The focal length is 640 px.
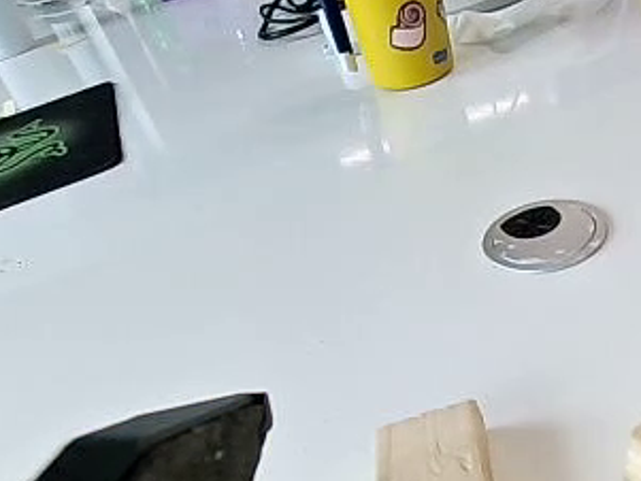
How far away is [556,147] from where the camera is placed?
364 millimetres

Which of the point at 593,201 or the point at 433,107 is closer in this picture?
the point at 593,201

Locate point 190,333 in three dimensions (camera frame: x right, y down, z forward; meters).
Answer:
(-0.061, 0.045, 0.326)

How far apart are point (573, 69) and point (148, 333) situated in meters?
0.327

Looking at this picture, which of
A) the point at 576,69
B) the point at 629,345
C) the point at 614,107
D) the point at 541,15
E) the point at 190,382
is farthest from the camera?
the point at 541,15

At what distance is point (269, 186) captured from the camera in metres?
0.445

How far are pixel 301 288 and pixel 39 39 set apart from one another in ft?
3.007

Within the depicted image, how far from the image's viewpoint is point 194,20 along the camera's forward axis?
3.109ft

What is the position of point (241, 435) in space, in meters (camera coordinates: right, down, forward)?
(-0.011, 0.026, 0.088)

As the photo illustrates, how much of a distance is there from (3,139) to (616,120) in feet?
1.907

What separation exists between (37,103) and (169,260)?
48.2cm

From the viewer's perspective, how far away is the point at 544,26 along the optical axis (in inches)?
21.46

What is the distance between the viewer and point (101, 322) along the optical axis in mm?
362

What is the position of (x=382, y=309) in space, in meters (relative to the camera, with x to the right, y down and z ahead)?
(0.027, 0.030, 0.288)

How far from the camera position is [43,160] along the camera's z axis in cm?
63.2

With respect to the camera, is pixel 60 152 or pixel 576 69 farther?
pixel 60 152

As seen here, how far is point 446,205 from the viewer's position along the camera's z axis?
1.147 ft

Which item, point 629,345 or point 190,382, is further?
point 190,382

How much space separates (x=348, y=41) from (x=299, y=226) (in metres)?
0.230

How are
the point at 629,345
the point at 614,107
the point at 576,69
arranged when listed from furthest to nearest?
the point at 576,69 > the point at 614,107 > the point at 629,345

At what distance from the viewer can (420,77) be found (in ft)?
1.685

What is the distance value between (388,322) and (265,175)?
0.208m

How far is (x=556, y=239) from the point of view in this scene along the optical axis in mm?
280
